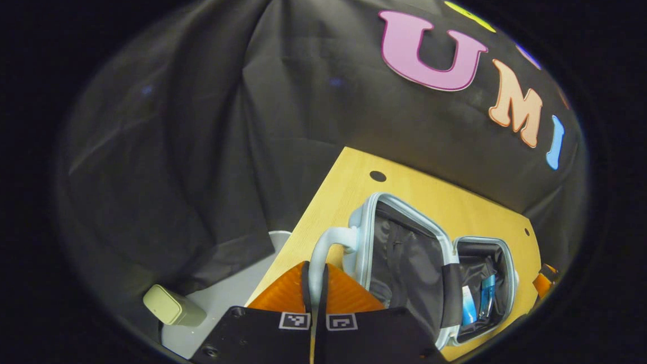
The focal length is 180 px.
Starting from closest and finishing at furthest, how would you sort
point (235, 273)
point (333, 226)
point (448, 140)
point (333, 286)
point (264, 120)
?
point (333, 286), point (333, 226), point (448, 140), point (264, 120), point (235, 273)

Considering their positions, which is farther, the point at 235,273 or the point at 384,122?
the point at 235,273

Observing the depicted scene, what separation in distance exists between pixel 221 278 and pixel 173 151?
2.278 feet

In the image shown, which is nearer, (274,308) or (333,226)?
(274,308)

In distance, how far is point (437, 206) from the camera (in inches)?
17.76

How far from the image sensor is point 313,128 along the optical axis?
604mm

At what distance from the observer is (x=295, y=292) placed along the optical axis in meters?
0.087

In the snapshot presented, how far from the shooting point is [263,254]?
0.820 m

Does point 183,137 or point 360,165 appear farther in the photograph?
point 360,165

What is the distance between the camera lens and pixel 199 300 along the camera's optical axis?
0.521m

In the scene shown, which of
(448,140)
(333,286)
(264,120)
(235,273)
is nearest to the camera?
(333,286)

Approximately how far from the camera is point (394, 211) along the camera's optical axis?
267mm

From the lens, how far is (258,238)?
807 millimetres

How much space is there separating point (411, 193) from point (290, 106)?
19.51 inches

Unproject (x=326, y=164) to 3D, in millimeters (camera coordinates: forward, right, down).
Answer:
(689, 10, -78)

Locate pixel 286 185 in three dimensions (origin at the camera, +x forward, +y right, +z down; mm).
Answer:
(758, -160, 17)

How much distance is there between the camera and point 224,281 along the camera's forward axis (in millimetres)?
661

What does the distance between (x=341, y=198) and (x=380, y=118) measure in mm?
315

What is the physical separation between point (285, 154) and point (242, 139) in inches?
6.87

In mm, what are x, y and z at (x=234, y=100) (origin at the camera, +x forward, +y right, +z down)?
(465, -278, -299)

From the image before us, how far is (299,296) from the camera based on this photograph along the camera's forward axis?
3.28 inches

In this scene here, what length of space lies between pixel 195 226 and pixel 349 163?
1.957ft

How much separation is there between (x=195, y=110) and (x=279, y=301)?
20.60 inches
